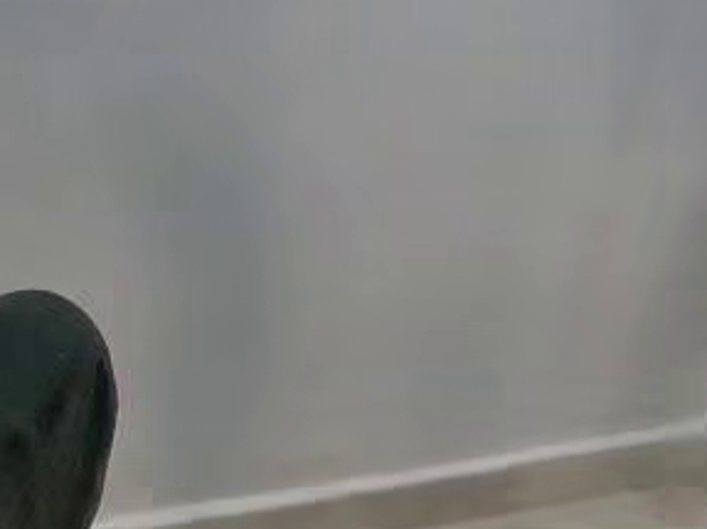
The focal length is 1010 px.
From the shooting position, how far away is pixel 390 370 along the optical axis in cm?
95.7

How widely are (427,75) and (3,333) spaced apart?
2.415 feet

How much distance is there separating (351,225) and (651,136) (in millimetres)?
280

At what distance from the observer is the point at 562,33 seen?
0.82 meters

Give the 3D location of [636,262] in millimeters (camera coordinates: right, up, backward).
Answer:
(275, 1, -971)

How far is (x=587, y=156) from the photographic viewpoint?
0.89 metres

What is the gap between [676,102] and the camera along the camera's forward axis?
2.892 feet

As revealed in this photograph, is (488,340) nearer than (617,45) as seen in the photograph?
No

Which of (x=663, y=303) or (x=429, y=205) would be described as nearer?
(x=429, y=205)

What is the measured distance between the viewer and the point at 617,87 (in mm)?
858

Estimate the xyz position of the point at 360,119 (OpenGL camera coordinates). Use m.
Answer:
(0.007, 0.114, -0.811)

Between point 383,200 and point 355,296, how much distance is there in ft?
0.31

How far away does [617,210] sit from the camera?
92.8 cm

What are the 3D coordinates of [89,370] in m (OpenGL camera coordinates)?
(-0.025, -0.010, -0.095)

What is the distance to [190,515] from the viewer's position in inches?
38.53

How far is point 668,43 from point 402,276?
29.9cm

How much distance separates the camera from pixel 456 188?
2.837ft

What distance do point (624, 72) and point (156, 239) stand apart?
413 millimetres

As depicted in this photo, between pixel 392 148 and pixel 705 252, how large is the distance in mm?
366

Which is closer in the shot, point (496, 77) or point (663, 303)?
point (496, 77)

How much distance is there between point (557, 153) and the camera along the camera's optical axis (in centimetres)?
87.5
